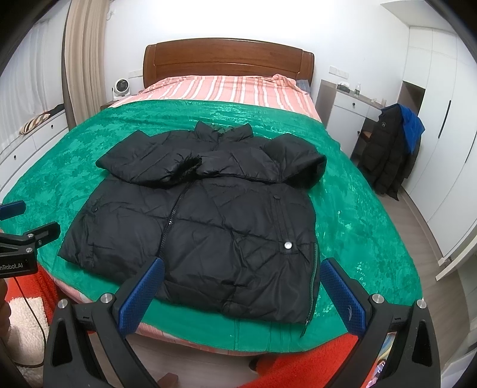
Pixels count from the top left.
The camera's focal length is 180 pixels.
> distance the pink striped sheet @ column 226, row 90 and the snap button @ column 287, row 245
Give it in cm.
Roughly 163.5 centimeters in a straight line.
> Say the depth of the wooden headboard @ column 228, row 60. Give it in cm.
It's roughly 157.0 centimeters from the lens.
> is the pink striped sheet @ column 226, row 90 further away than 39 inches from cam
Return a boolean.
True
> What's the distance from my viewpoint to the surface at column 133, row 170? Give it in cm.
Maybe 39.7 centimeters.
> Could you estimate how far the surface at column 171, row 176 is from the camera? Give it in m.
Maybe 0.349 meters.
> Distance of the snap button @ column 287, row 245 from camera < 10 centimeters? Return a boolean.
False
